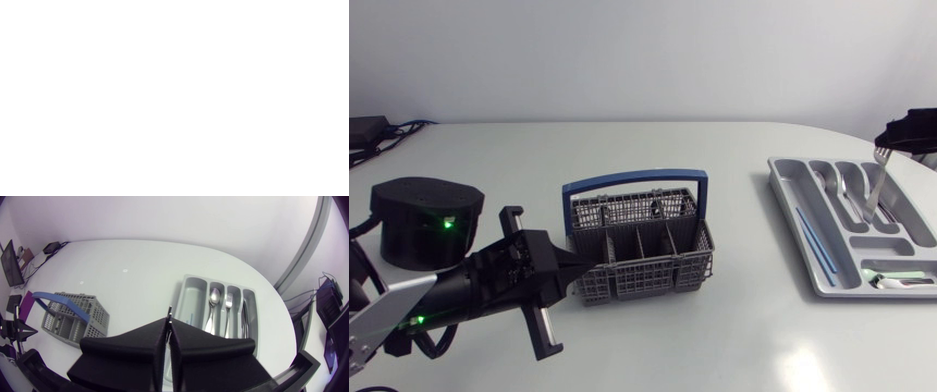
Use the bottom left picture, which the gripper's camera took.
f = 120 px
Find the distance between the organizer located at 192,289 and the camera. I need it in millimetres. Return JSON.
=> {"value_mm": 465}
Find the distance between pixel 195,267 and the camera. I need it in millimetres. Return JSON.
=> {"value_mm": 543}
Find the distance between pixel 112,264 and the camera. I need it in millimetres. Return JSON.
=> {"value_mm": 559}
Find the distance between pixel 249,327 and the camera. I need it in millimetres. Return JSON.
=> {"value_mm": 354}
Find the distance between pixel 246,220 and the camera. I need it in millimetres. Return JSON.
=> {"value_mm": 473}
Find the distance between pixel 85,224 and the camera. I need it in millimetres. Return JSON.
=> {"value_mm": 644}
